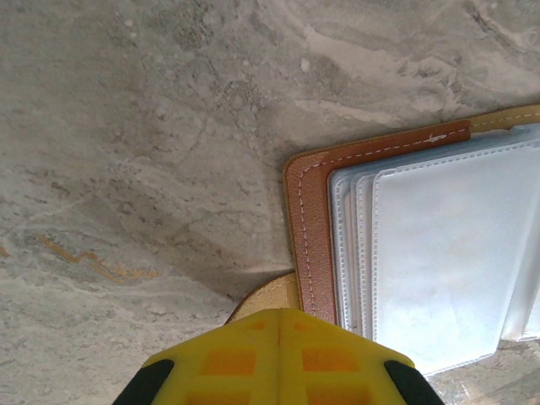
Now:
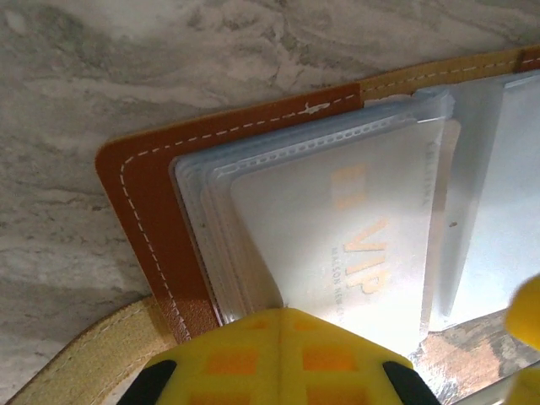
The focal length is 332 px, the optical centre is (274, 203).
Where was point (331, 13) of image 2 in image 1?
[488, 70]
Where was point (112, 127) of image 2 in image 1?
[332, 134]
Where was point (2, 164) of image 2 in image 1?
[263, 151]
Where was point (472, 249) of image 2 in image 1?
out of view
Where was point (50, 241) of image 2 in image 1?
[268, 209]
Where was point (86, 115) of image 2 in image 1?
[320, 124]
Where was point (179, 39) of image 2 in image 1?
[389, 80]
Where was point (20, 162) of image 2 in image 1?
[273, 151]
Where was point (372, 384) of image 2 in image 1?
on the gripper
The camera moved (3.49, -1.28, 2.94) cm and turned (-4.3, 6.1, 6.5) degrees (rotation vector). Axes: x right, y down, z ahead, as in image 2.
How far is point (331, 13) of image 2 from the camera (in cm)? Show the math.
Same point in image 1: (488, 70)
Lens distortion: small
Without the rotation = (488, 70) rotated by (4.3, -6.1, -6.5) degrees = (430, 28)
Disparity in x = 430 - 331 = 99 px
Pixels from centre = 430 - 274 = 156 px
Depth = (focal length * move right - pixels from centre * move ahead) / disparity = (332 * 3.49 - 156 * 2.94) / 99 = (1158.68 - 458.64) / 99 = 700.04 / 99 = 7.1 cm
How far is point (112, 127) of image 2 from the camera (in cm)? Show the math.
Same point in image 1: (332, 134)
Lens distortion: small
Without the rotation = (332, 134) rotated by (4.3, -6.1, -6.5) degrees = (287, 104)
Disparity in x = 287 - 112 = 175 px
Pixels from centre = 287 - 274 = 13 px
Depth = (focal length * move right - pixels from centre * move ahead) / disparity = (332 * 3.49 - 13 * 2.94) / 175 = (1158.68 - 38.22) / 175 = 1120.46 / 175 = 6.4 cm
